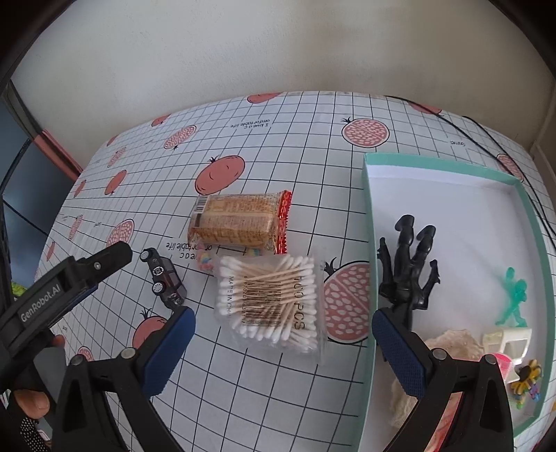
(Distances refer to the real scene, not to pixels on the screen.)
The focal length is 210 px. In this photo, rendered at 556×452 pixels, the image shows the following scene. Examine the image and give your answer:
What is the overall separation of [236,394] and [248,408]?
1.6 centimetres

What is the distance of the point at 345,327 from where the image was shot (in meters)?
0.153

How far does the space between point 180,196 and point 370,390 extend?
28.8cm

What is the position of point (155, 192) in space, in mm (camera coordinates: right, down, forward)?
(-191, -80, 277)

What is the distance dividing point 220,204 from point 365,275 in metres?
0.137

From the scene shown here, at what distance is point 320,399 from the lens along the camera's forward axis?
0.132 meters

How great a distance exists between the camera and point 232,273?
0.496ft

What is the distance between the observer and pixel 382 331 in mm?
90

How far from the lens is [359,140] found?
233 millimetres

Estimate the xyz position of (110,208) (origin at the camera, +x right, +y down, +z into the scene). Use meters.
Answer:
(-0.320, -0.069, 0.301)

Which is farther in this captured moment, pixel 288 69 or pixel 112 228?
pixel 288 69

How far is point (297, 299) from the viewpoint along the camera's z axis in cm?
14.7

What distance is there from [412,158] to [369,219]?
0.287 feet

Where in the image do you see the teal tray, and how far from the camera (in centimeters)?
(369, 208), 16.7 centimeters

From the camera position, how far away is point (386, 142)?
224 millimetres

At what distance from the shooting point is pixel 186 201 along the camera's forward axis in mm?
248

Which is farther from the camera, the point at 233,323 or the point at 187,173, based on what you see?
the point at 187,173
